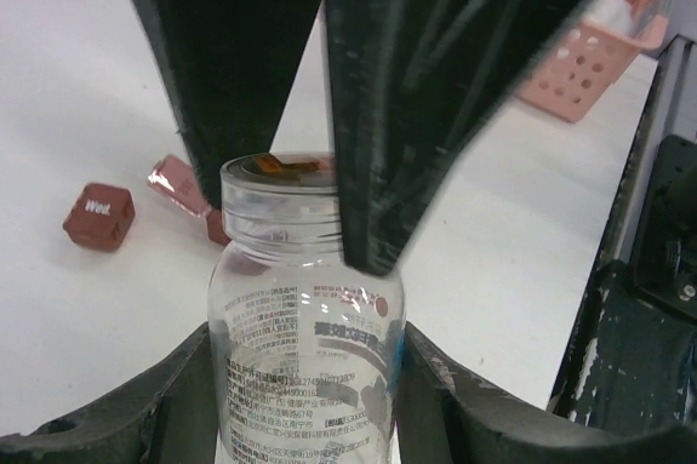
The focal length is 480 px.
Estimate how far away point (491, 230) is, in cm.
34.1
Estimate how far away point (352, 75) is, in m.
0.065
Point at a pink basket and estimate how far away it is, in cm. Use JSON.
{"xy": [593, 56], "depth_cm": 37.1}
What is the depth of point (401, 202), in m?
0.079
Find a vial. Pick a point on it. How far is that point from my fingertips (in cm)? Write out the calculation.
Where the fingertips would meet: pixel (309, 331), depth ≈ 14.9 cm
Vial: pixel (307, 328), depth ≈ 9.8 cm
Ahead = object depth − fingertip depth = 9.8 − 14.9 = -5.1 cm
Right of the fingertips ≈ 0.0 cm
Down from the fingertips ≈ -0.7 cm
Straight-line distance = √(ahead² + right² + down²) = √((-5.1)² + 0.0² + (-0.7)²) = 5.1 cm
